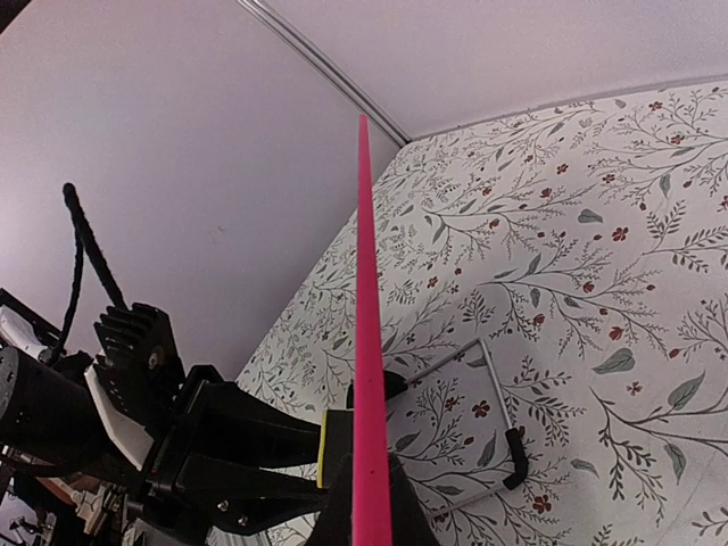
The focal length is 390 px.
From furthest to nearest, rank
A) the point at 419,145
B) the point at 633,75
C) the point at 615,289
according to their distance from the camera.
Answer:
the point at 419,145
the point at 633,75
the point at 615,289

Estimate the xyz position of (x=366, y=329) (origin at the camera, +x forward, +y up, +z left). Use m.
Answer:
(0.093, -0.014, 0.000)

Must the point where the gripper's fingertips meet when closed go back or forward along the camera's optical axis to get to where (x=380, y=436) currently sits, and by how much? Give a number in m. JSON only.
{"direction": "back", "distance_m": 0.024}

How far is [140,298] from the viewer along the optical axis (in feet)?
2.32

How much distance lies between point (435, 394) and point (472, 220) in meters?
0.24

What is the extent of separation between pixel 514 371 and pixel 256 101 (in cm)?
74.4

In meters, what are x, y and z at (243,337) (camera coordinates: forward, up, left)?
(0.820, -0.146, 0.269)

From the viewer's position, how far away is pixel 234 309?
80.5 centimetres

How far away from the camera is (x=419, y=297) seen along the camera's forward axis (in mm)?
477

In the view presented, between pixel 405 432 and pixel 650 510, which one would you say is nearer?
pixel 650 510

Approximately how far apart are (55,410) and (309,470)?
1.043 feet

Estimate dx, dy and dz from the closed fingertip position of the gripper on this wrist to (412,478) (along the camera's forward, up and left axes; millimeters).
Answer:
(219, -133, -40)

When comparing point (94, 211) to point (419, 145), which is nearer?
point (94, 211)

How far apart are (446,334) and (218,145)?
619 mm

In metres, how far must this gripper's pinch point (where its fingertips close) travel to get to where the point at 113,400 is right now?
0.12

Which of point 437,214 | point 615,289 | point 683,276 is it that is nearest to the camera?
point 683,276

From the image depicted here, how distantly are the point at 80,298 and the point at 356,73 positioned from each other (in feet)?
2.51

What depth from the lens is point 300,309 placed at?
73.3 cm

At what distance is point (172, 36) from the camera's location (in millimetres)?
658

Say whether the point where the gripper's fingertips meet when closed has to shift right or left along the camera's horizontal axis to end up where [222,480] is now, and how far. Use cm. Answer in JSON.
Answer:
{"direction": "left", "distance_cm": 6.8}

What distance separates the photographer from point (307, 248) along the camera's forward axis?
865 mm

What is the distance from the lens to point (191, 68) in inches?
27.20

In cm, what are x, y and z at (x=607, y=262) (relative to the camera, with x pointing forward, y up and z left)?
(29.4, 0.8, -21.1)

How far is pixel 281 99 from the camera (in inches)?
31.25

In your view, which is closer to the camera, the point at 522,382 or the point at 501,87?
the point at 522,382

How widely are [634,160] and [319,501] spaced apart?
0.41 metres

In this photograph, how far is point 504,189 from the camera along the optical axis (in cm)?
47.8
